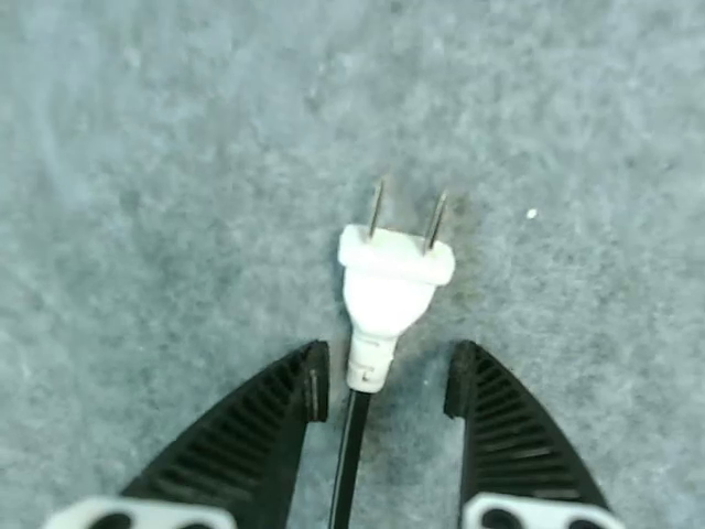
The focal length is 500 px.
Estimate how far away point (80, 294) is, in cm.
12.3
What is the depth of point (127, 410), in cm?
13.6
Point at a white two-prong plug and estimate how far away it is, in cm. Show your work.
Position in the image: (394, 270)
Endpoints: (344, 289), (447, 283)
Apparent span = sqrt((447 - 344)**2 + (289 - 283)**2) = 103 px
Physical span ~ 2.2 cm
Distance from the camera = focal length * physical span / apparent span = 500 * 2.2 / 103 = 10.7 cm
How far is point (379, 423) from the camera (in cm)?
13.0
